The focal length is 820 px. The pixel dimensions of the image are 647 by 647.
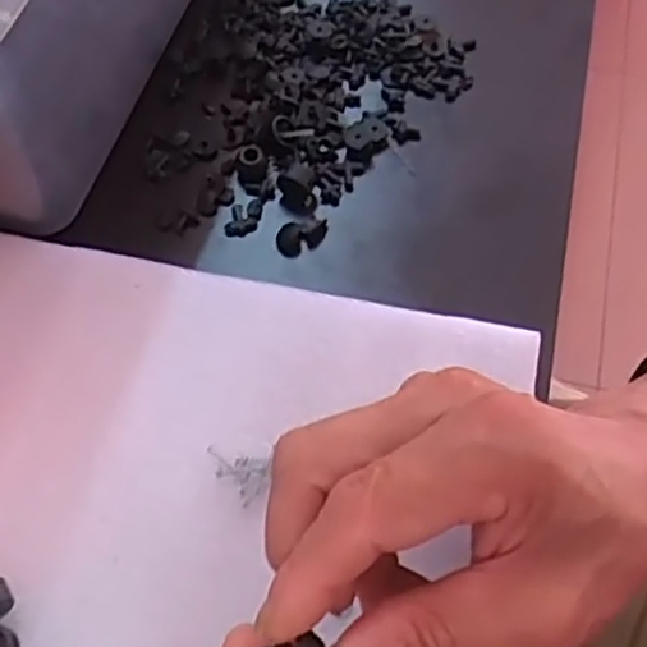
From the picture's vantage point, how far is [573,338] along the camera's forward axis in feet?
4.966

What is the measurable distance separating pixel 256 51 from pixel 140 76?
62 mm

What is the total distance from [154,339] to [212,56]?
16.9 centimetres

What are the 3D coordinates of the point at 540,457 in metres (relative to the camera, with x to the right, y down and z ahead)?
(0.055, 0.033, 0.212)

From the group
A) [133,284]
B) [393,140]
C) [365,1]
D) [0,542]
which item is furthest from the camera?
[365,1]

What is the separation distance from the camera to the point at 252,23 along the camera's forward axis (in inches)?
17.26

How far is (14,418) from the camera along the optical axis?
12.73 inches

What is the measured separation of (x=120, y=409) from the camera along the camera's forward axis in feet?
1.088

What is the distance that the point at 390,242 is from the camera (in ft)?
1.233

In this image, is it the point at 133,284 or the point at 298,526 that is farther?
the point at 133,284

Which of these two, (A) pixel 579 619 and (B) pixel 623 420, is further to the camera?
(B) pixel 623 420

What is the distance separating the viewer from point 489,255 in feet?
1.214

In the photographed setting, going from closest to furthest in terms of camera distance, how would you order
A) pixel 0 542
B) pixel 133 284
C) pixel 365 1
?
pixel 0 542, pixel 133 284, pixel 365 1

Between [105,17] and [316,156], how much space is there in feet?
0.382

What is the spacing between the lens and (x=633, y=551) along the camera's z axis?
234 mm

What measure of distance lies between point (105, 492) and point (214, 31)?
0.254 meters

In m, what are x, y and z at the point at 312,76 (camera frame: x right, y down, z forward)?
(-0.006, -0.128, 0.413)

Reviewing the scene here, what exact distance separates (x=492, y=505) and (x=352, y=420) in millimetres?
45

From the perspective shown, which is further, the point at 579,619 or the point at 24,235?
the point at 24,235

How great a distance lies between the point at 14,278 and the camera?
353 mm

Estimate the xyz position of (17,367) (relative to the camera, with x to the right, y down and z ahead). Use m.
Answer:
(-0.125, 0.017, 0.333)

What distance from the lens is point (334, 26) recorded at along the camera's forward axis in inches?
16.99

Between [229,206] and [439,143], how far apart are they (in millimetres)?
108
